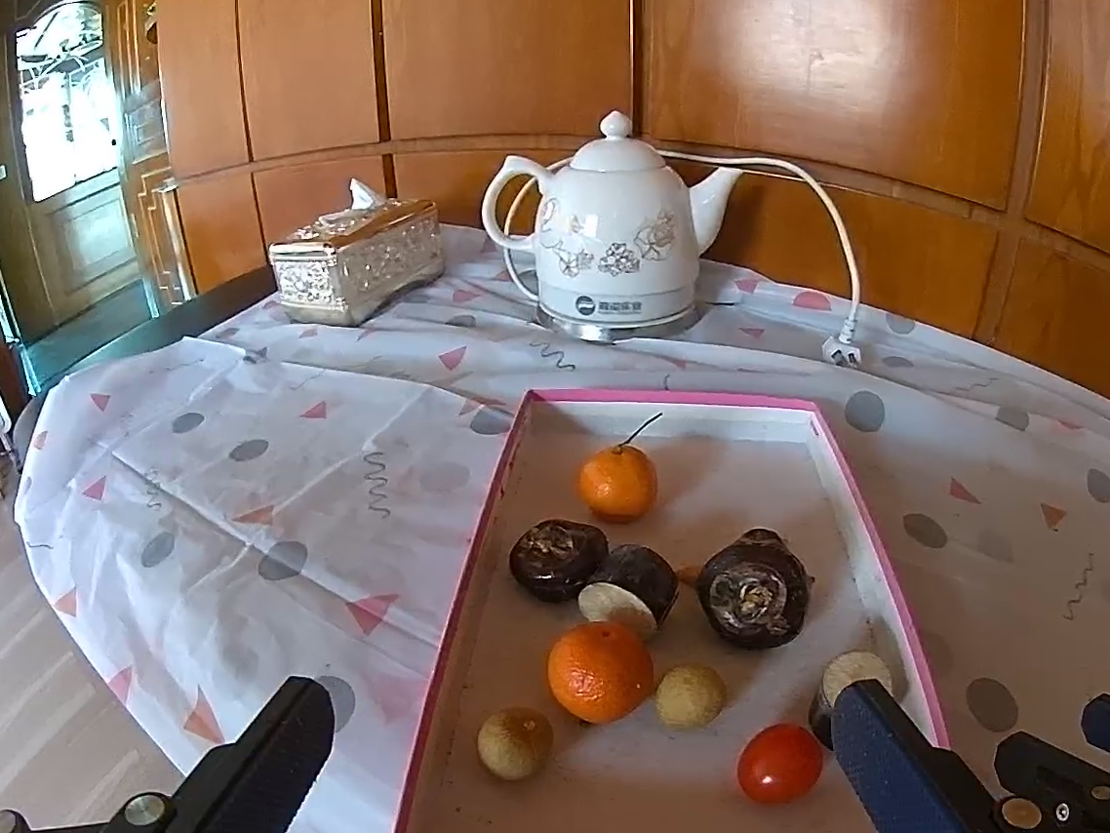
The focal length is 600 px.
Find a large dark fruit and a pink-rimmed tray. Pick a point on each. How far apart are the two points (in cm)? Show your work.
Large dark fruit: at (556, 558), depth ≈ 26.5 cm
Pink-rimmed tray: at (637, 822), depth ≈ 19.0 cm
Gap across the image ≈ 9.4 cm
Depth gap = 26.5 − 19.0 = 7.5 cm
Straight-line distance = √(gap across the image² + depth gap²) = √(9.4² + 7.5²) = 12.0 cm
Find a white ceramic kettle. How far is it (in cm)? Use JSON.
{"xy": [621, 232], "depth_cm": 45.0}
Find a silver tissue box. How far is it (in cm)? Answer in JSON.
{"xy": [339, 267], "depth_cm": 52.7}
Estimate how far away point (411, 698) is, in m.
0.234
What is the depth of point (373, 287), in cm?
57.3
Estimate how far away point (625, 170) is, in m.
0.443
